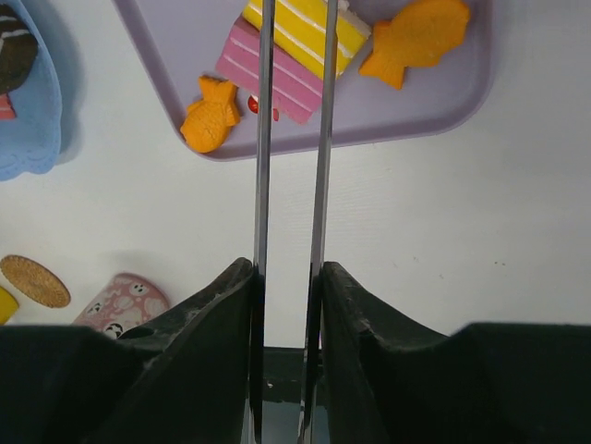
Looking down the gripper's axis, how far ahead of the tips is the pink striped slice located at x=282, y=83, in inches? 4.7 in.
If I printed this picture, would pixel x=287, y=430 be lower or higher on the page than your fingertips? Lower.
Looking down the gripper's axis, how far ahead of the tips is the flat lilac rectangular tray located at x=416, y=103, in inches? 4.8 in.
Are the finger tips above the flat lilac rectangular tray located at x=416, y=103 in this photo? No.
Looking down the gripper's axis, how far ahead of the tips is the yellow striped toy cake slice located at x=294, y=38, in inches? 4.8 in.
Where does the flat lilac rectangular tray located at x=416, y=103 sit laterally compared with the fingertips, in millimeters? Right 80 mm.
